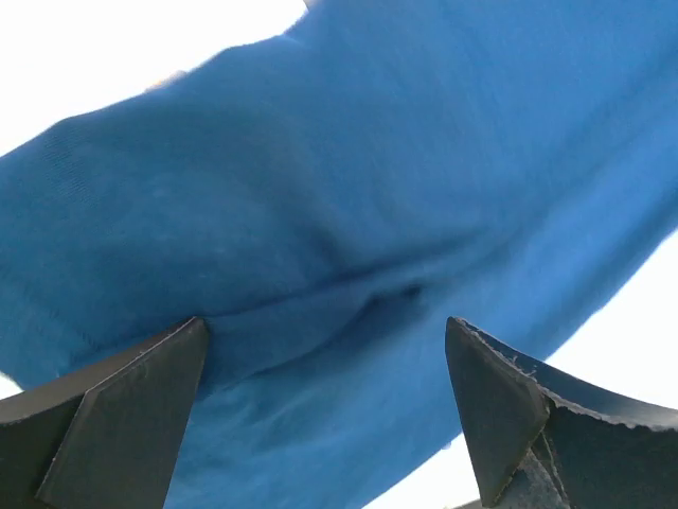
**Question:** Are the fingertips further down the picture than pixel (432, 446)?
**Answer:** No.

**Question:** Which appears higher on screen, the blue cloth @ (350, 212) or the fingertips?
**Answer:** The blue cloth @ (350, 212).

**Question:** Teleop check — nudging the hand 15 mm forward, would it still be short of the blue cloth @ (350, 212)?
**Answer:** Yes.

